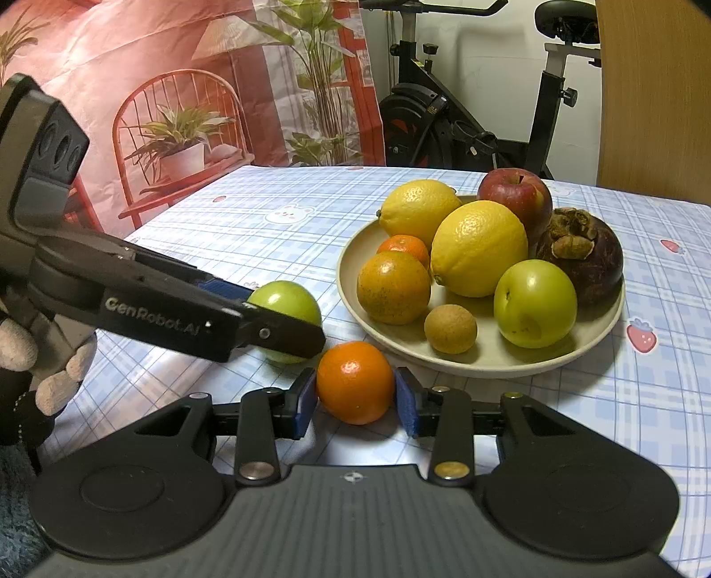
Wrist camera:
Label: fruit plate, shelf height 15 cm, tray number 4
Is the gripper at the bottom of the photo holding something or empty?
It is closed around an orange fruit.

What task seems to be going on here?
Picking up and sorting fruit

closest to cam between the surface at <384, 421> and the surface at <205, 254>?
the surface at <384, 421>

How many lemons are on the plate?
Two lemons

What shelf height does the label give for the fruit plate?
The label gives a shelf height of 15 cm.

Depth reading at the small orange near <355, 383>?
12.4 cm

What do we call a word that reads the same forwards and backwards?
A word that reads the same both ways is called a palindrome.

